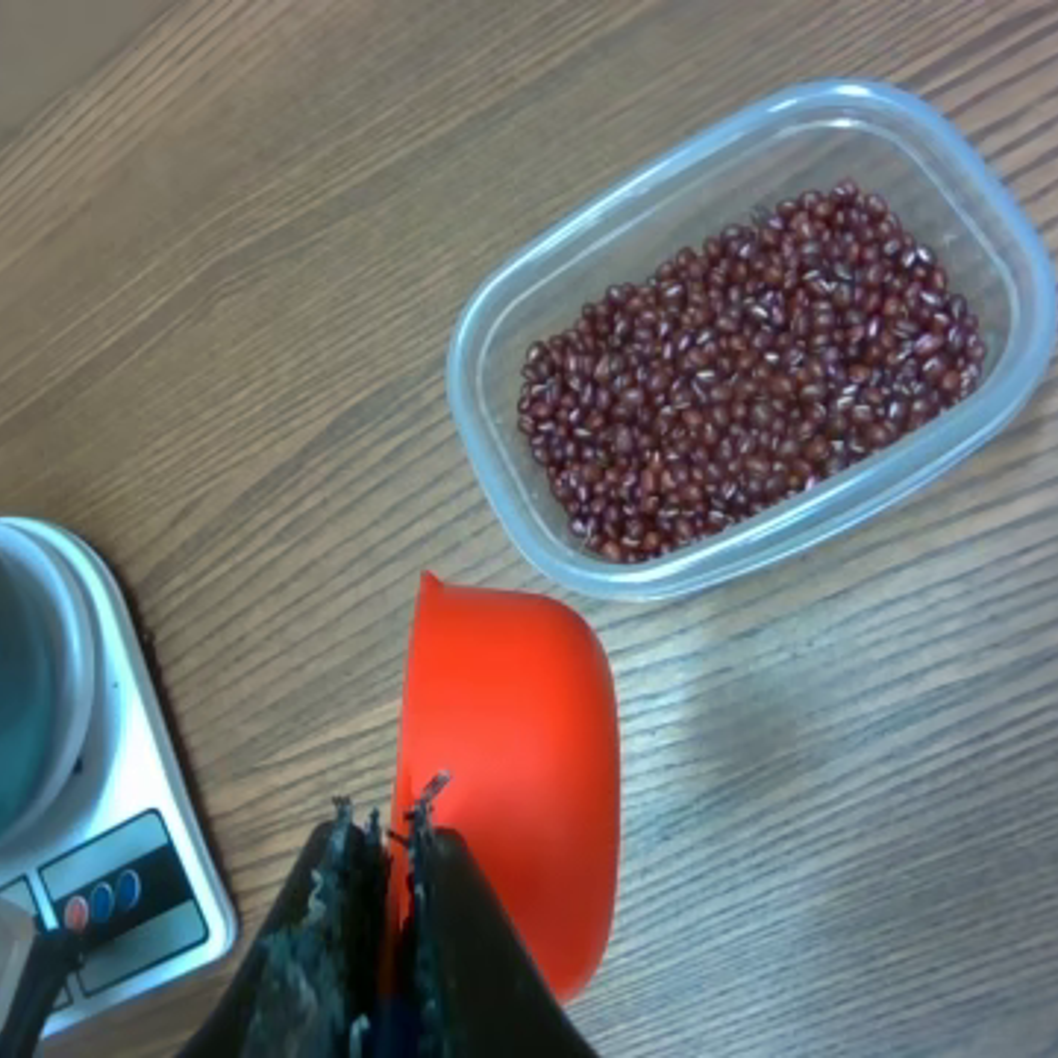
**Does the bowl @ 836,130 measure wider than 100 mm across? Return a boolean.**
true

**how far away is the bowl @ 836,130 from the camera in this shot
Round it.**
27 cm or so.

